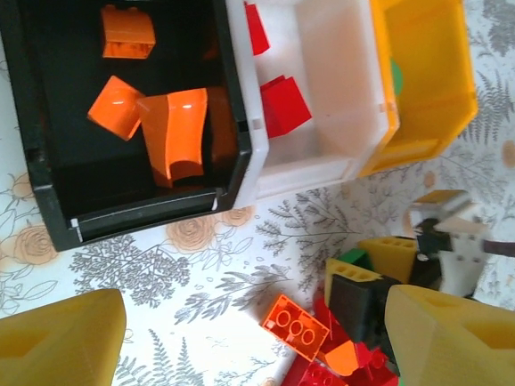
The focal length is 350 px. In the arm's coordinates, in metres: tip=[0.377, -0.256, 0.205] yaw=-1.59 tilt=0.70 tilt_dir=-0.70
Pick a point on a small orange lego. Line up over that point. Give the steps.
Small orange lego: at (127, 28)
Going straight down, the gripper lands at: (138, 239)
Offset right in the image ≈ -0.015 m
Offset up in the image ≈ 0.143 m
Image right, in the arm's axes = (cos(yaw), sin(yaw)) = (cos(-1.59), sin(-1.59)) = (-0.019, -1.000)
Image up, in the arm's axes = (-sin(yaw), cos(yaw)) = (1.000, -0.019)
Move = offset right * image right + offset up * image up = -0.015 * (-0.019, -1.000) + 0.143 * (1.000, -0.019) = (0.143, 0.012) m
New position = tip + move = (0.377, -0.256) + (0.143, 0.012) = (0.520, -0.244) m
Length of the move = sqrt(0.143^2 + 0.012^2) = 0.144 m
Already lined up (within 0.02 m)? 0.144 >= 0.02, so no
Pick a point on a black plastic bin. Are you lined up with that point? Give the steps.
Black plastic bin: at (96, 190)
Going straight down, the gripper lands at: (138, 239)
Offset right in the image ≈ -0.030 m
Offset up in the image ≈ 0.036 m
Image right, in the arm's axes = (cos(yaw), sin(yaw)) = (cos(-1.59), sin(-1.59)) = (-0.019, -1.000)
Image up, in the arm's axes = (-sin(yaw), cos(yaw)) = (1.000, -0.019)
Move = offset right * image right + offset up * image up = -0.030 * (-0.019, -1.000) + 0.036 * (1.000, -0.019) = (0.037, 0.029) m
New position = tip + move = (0.377, -0.256) + (0.037, 0.029) = (0.414, -0.227) m
Length of the move = sqrt(0.037^2 + 0.029^2) = 0.047 m
Lined up (within 0.02 m)? 0.047 >= 0.02, so no
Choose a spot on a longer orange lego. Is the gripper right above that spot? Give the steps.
Longer orange lego: at (173, 116)
Going straight down, the gripper lands at: (138, 239)
Offset right in the image ≈ 0.012 m
Offset up in the image ≈ 0.083 m
Image right, in the arm's axes = (cos(yaw), sin(yaw)) = (cos(-1.59), sin(-1.59)) = (-0.019, -1.000)
Image up, in the arm's axes = (-sin(yaw), cos(yaw)) = (1.000, -0.019)
Move = offset right * image right + offset up * image up = 0.012 * (-0.019, -1.000) + 0.083 * (1.000, -0.019) = (0.083, -0.014) m
New position = tip + move = (0.377, -0.256) + (0.083, -0.014) = (0.460, -0.270) m
Length of the move = sqrt(0.083^2 + (-0.014)^2) = 0.084 m
Lined up (within 0.02 m)? 0.084 >= 0.02, so no
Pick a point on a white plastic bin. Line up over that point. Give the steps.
White plastic bin: at (314, 5)
Going straight down, the gripper lands at: (138, 239)
Offset right in the image ≈ 0.137 m
Offset up in the image ≈ 0.196 m
Image right, in the arm's axes = (cos(yaw), sin(yaw)) = (cos(-1.59), sin(-1.59)) = (-0.019, -1.000)
Image up, in the arm's axes = (-sin(yaw), cos(yaw)) = (1.000, -0.019)
Move = offset right * image right + offset up * image up = 0.137 * (-0.019, -1.000) + 0.196 * (1.000, -0.019) = (0.193, -0.141) m
New position = tip + move = (0.377, -0.256) + (0.193, -0.141) = (0.570, -0.397) m
Length of the move = sqrt(0.193^2 + (-0.141)^2) = 0.239 m
Already lined up (within 0.02 m)? 0.239 >= 0.02, so no
